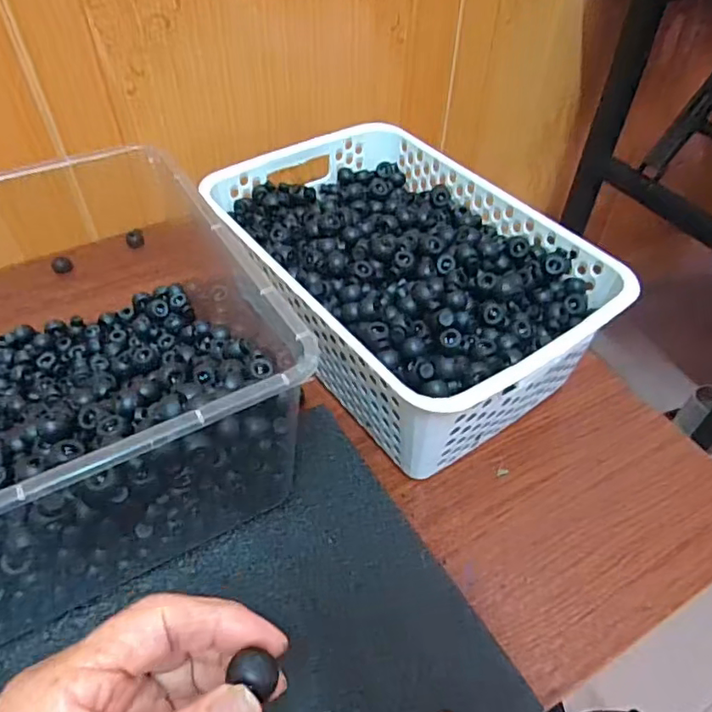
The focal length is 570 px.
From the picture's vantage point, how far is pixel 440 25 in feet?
2.12

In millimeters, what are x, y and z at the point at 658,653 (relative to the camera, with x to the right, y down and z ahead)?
(437, 429, 801)

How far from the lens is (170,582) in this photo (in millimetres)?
353

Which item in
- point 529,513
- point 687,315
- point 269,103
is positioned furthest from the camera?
point 687,315

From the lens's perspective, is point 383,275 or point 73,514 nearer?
point 73,514

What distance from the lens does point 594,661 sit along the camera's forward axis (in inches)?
13.27

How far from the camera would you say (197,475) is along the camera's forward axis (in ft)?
1.02

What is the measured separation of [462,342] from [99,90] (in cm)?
40.7

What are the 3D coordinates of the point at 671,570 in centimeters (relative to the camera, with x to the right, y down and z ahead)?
(21.4, 14.5, 37.7)

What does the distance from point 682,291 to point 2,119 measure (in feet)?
4.76

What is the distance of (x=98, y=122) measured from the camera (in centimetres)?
53.7

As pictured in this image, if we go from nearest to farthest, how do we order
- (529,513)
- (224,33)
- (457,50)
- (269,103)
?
1. (529,513)
2. (224,33)
3. (269,103)
4. (457,50)

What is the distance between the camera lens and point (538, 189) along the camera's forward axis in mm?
920

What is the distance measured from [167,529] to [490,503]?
22.1cm

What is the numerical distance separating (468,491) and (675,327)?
1.29 m

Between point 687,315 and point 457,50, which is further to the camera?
point 687,315

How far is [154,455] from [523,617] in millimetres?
246

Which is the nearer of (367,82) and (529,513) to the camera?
(529,513)

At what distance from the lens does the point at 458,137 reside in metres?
0.77

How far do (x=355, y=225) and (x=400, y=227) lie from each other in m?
0.04

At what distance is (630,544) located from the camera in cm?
38.8

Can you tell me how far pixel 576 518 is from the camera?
0.40 metres

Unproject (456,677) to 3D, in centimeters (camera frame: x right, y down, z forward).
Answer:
(5.7, 18.3, 31.7)
